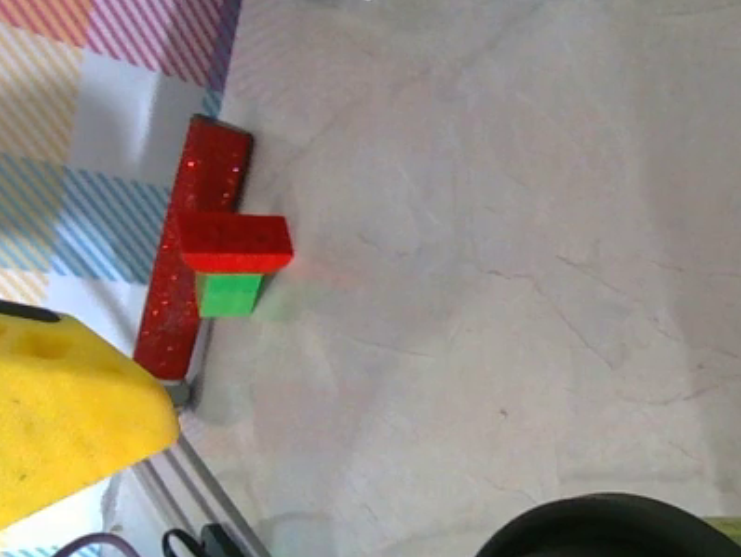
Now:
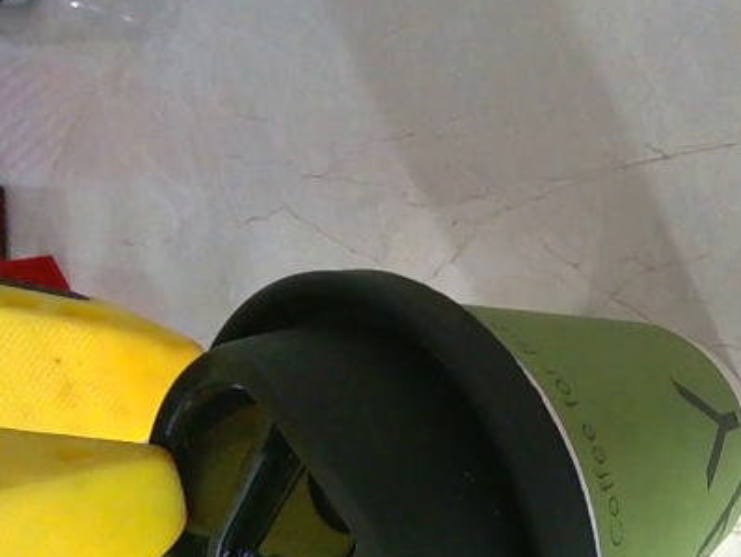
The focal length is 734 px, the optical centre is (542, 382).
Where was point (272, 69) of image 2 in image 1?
[556, 149]
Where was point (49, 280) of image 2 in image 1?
[278, 240]
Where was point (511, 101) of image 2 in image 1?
out of view
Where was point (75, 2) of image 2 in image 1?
[374, 5]
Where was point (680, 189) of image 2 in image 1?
out of view
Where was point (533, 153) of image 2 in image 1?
out of view
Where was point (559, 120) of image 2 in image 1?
out of view
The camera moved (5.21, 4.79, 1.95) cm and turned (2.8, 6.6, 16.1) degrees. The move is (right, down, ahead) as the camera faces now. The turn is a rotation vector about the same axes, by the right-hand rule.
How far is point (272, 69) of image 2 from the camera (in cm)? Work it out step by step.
In image 1: (556, 149)
Lens distortion: small
Without the rotation = (556, 149) rotated by (-2.8, -6.6, -16.1) degrees = (413, 203)
Shift in x = 413 - 272 = 141 px
Pixels from centre = 413 - 542 = -129 px
Depth = (focal length * move right - pixels from centre * move ahead) / shift = (734 * 5.21 - (-129) * 1.95) / 141 = (3824.14 - (-251.55)) / 141 = 4075.69 / 141 = 28.9 cm
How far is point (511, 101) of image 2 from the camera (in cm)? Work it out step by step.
In image 1: out of view, so can't triangulate
Depth ≈ 21.9 cm
